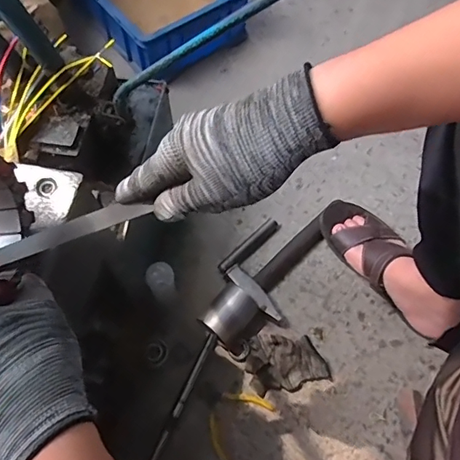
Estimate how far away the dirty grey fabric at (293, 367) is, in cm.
77.4
